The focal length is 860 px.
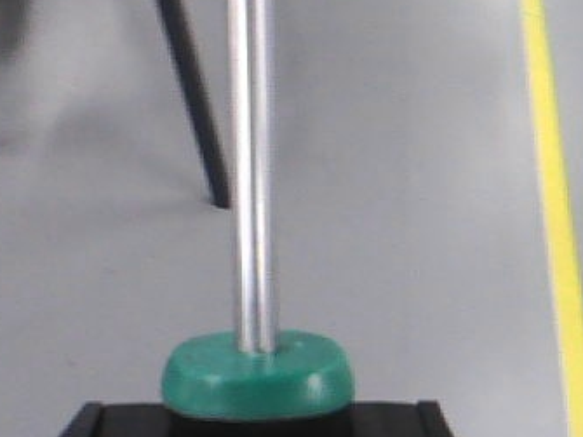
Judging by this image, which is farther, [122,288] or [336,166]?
[336,166]

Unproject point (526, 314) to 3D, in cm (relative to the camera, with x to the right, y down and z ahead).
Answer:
(42.4, 17.3, 156.5)

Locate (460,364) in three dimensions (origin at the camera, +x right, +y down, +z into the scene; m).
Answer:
(0.286, 0.248, 1.461)

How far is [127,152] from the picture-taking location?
166.7 centimetres

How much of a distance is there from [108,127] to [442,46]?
2.788 ft

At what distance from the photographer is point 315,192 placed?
167.6 centimetres

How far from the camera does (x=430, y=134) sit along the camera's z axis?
1.854 m

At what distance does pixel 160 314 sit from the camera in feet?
4.674

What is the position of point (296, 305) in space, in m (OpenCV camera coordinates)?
(0.009, 0.149, 1.470)

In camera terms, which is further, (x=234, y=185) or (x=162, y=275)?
(x=162, y=275)

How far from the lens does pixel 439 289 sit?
156.5 cm

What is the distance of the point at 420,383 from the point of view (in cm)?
142.1

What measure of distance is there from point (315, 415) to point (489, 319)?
58.75 inches

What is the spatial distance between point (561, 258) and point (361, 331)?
1.520ft

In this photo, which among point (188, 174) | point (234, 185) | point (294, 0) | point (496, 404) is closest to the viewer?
point (234, 185)

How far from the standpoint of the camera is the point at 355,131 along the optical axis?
5.967 feet

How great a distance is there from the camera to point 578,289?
162.9cm

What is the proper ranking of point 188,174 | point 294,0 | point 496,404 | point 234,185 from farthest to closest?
point 294,0 > point 188,174 > point 496,404 > point 234,185

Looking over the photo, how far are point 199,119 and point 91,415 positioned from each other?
137.0 centimetres

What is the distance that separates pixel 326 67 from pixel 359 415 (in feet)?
6.162

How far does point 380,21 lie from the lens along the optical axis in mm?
2104

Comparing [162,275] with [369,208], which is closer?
[162,275]

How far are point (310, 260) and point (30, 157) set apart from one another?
0.563m
